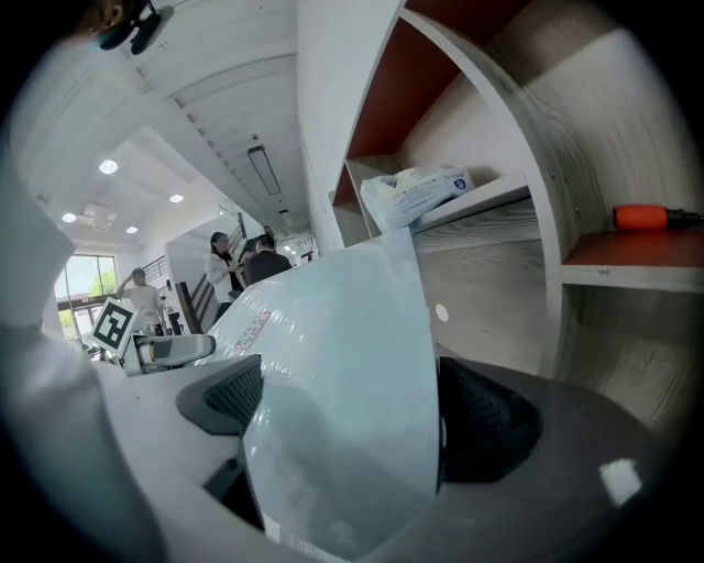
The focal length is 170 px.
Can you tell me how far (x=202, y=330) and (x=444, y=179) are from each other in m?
4.02

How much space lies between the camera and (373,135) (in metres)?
0.27

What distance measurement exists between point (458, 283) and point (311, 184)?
2280mm

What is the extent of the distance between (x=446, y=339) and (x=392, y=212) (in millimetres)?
389

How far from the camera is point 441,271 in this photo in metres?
0.36

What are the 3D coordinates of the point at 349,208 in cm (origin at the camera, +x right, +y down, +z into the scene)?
(-0.8, -29.7, 64.9)

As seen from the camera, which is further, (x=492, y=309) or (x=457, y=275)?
(x=457, y=275)

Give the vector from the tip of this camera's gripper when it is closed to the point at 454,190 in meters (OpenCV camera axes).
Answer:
(0.132, -0.162, 0.061)

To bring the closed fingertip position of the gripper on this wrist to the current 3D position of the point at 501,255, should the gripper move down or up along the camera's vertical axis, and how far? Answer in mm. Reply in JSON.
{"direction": "up", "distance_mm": 92}

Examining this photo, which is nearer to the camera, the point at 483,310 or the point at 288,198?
the point at 483,310

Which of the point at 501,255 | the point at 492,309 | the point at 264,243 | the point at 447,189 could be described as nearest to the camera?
the point at 447,189

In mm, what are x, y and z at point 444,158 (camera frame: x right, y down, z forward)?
(170, -222, 238)

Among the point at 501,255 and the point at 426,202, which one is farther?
the point at 501,255

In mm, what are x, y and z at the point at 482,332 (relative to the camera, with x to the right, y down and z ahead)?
(268, 106, 280)

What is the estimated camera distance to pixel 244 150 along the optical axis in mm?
1671

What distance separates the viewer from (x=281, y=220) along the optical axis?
4579 mm

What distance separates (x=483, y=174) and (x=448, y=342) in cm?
40.0

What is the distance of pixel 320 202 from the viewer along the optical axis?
1.83 m

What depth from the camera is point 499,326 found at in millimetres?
235

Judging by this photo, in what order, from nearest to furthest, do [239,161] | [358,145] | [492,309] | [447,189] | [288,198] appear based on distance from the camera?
[447,189]
[492,309]
[358,145]
[239,161]
[288,198]

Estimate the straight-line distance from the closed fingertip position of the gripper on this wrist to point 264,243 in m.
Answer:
1.79

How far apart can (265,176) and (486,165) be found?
8.660ft

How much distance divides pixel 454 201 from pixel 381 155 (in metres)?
0.32

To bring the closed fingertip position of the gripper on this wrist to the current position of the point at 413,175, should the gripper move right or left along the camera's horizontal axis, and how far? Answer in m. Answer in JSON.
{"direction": "right", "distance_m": 0.086}

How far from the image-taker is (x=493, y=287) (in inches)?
9.21

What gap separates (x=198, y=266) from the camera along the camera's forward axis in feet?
9.67

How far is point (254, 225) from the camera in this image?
6.10 m
